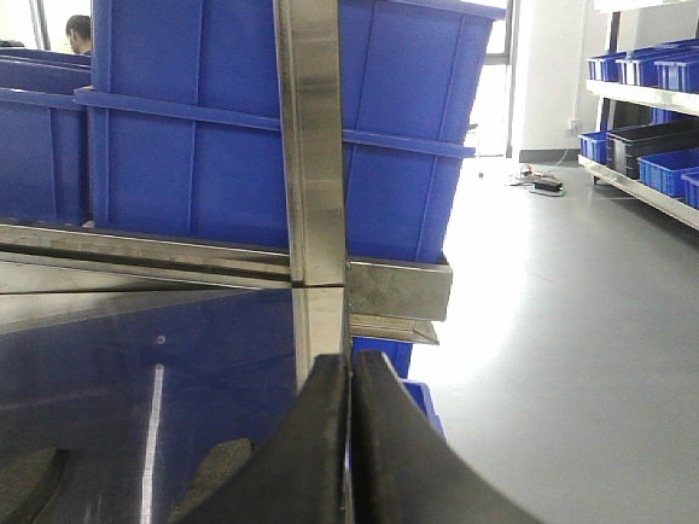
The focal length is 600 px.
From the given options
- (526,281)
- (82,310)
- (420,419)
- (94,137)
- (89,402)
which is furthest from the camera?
(526,281)

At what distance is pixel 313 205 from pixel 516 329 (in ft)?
6.999

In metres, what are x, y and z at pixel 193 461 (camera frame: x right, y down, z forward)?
(-0.100, 0.128, 0.387)

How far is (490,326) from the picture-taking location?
2.634 metres

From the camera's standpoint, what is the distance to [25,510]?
342mm

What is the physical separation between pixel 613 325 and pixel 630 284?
497mm

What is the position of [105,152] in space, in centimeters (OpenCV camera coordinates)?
(-29.2, -13.1, 71.4)

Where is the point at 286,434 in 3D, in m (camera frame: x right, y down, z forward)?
(-0.009, 0.025, 0.088)

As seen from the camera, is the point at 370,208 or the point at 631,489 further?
the point at 631,489

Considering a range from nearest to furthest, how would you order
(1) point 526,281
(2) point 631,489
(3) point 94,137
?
(3) point 94,137 → (2) point 631,489 → (1) point 526,281

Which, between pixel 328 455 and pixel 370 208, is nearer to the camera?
pixel 328 455

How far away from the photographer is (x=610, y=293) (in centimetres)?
290.1

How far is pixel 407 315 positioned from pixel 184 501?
44.2cm

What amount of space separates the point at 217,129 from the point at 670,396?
6.521 ft

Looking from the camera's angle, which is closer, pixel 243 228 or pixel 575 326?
pixel 243 228

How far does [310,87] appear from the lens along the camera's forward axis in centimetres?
59.9

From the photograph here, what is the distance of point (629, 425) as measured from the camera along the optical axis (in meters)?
1.958

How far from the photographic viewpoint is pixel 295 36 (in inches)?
23.00

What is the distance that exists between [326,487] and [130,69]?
2.300 feet

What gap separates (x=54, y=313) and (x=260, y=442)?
1.096 feet

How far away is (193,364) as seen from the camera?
0.509 meters

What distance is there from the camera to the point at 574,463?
180.0 centimetres

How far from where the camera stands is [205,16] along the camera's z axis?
0.658 metres
